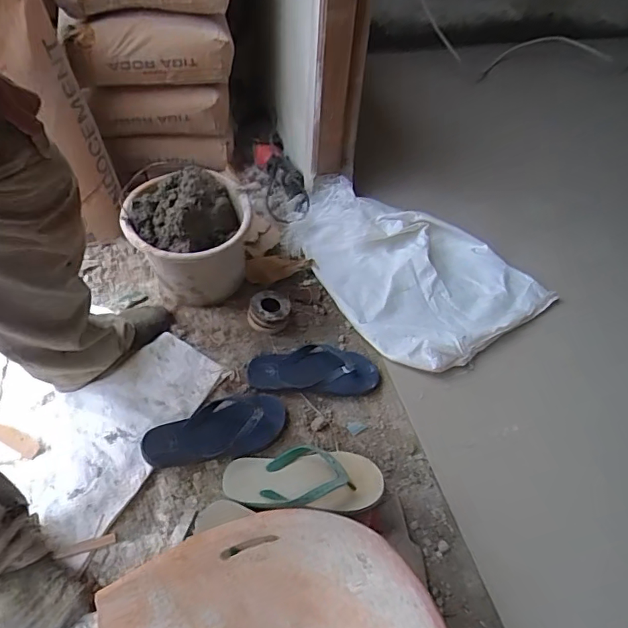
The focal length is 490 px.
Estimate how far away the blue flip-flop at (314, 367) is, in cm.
97.6
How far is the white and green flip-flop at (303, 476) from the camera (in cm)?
81.4
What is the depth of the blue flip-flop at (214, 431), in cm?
87.1
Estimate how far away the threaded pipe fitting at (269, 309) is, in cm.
103.8
